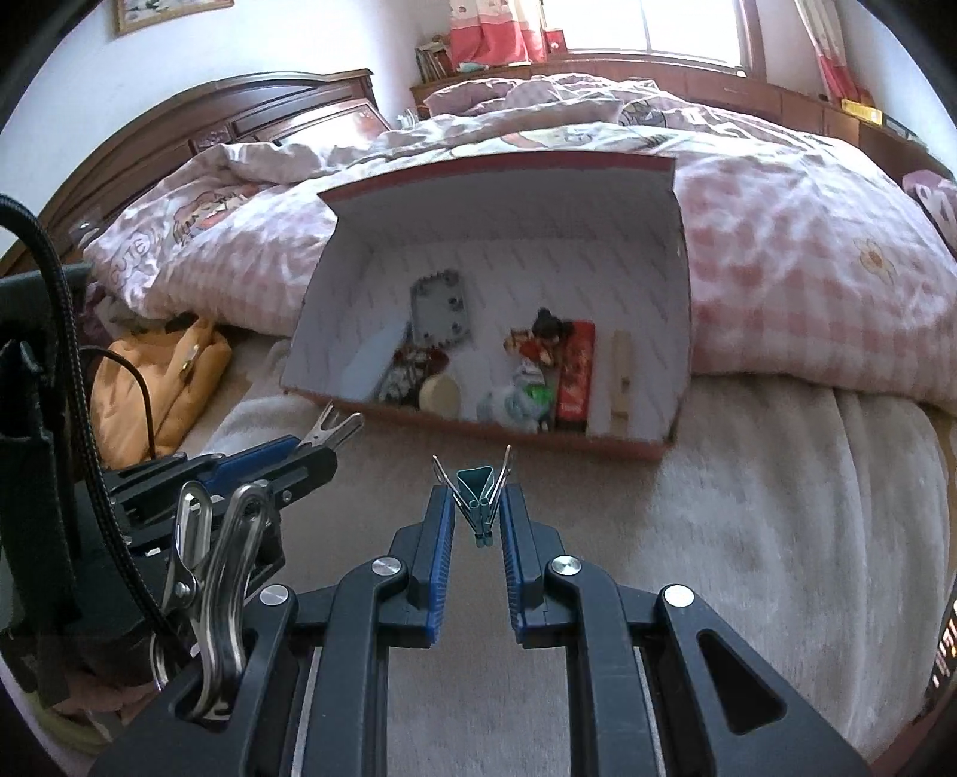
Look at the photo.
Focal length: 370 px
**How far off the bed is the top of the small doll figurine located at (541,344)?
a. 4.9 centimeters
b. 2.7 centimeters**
a. 4.9 centimeters

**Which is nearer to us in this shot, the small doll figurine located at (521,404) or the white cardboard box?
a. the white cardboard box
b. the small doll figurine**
b. the small doll figurine

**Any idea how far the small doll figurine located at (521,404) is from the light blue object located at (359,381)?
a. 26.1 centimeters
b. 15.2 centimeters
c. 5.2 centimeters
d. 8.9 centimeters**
b. 15.2 centimeters

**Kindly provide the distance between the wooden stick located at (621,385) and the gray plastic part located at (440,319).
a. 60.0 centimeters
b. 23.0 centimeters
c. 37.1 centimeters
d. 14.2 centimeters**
d. 14.2 centimeters

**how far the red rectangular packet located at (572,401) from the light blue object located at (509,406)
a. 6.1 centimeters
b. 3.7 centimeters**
a. 6.1 centimeters

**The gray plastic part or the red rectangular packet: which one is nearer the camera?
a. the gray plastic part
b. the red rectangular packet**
b. the red rectangular packet

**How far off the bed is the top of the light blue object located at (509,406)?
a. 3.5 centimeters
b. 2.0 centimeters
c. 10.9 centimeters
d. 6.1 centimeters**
d. 6.1 centimeters

